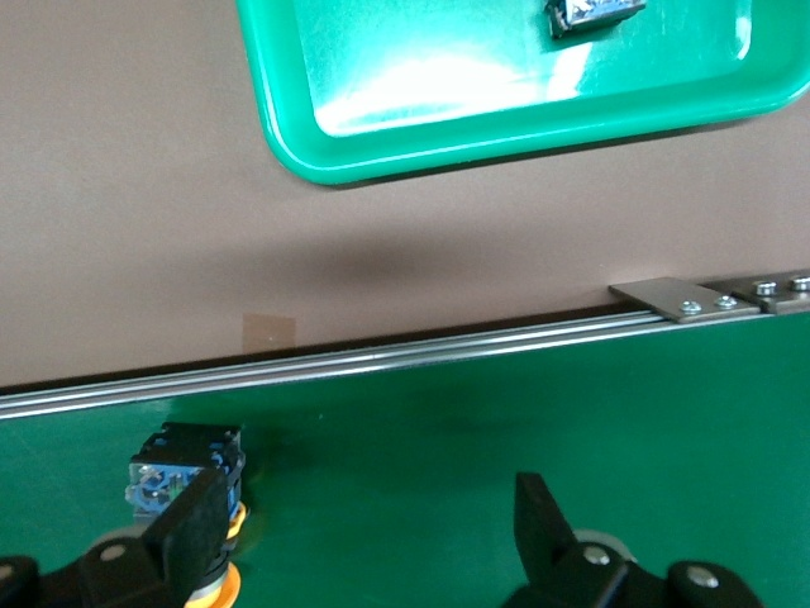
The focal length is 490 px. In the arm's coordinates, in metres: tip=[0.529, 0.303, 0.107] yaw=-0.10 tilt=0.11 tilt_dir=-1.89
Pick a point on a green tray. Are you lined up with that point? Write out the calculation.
Green tray: at (381, 88)
Where the gripper would land: (383, 425)
Gap right in the image ~ -0.003 m
Gap up in the image ~ 0.145 m
Image right, in the arm's axes = (cos(yaw), sin(yaw)) = (cos(-0.10), sin(-0.10)) = (0.995, -0.100)
Image up, in the arm's axes = (-sin(yaw), cos(yaw)) = (0.100, 0.995)
Move = gap right * image right + gap up * image up = -0.003 * (0.995, -0.100) + 0.145 * (0.100, 0.995) = (0.012, 0.145) m
New position = tip + move = (0.529, 0.303) + (0.012, 0.145) = (0.541, 0.448) m
Length of the move = sqrt(0.012**2 + 0.145**2) = 0.145 m
Lined up (within 0.02 m)? 0.145 >= 0.02, so no
